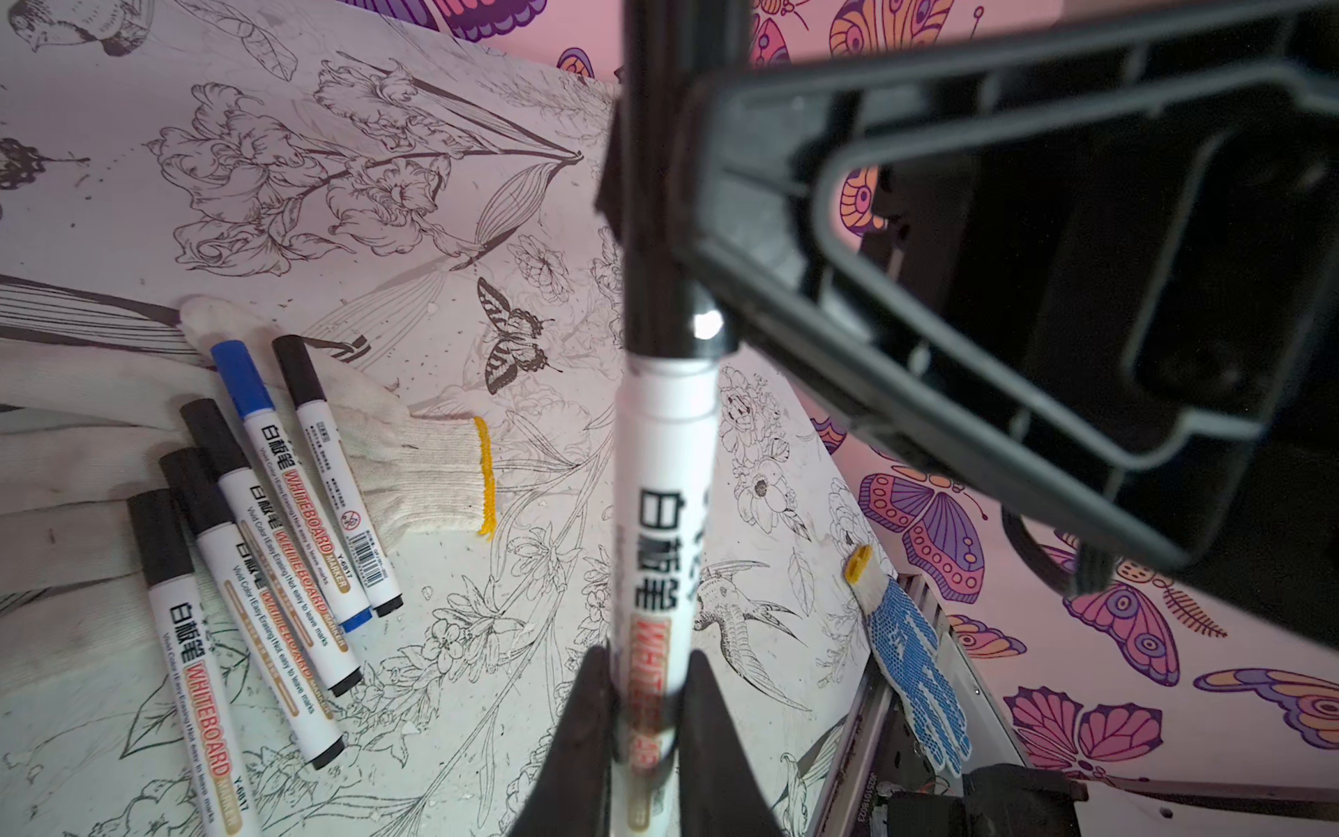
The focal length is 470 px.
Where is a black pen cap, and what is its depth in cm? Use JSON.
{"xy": [202, 501], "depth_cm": 19.6}
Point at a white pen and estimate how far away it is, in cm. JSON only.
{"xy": [290, 350], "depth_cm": 23.2}
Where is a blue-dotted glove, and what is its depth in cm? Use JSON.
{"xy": [904, 640], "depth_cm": 51.8}
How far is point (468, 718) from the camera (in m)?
0.242
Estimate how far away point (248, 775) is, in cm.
18.8
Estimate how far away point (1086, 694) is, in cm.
55.6
